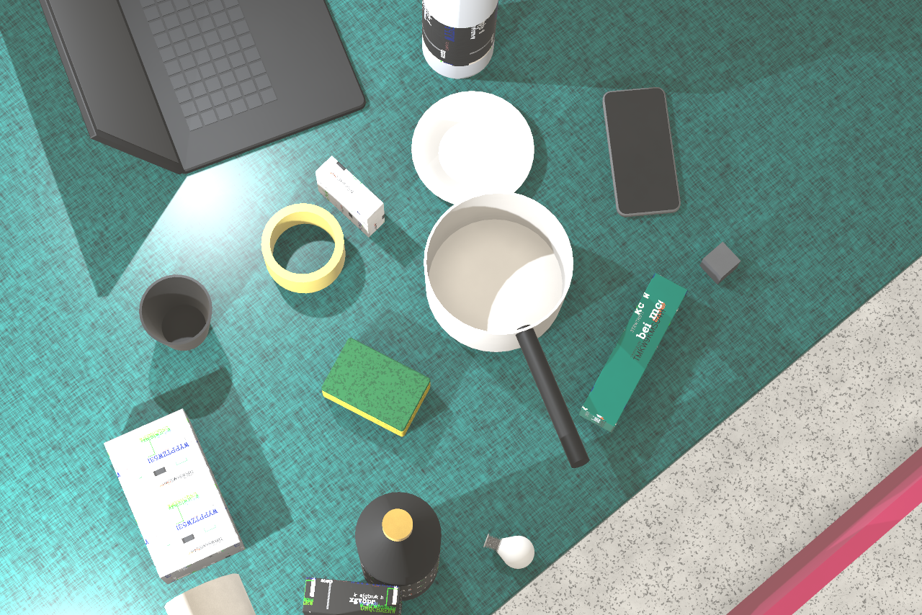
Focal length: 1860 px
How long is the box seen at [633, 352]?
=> Approximately 19 cm.
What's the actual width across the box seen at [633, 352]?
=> About 4 cm across.
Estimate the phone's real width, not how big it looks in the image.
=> About 8 cm.
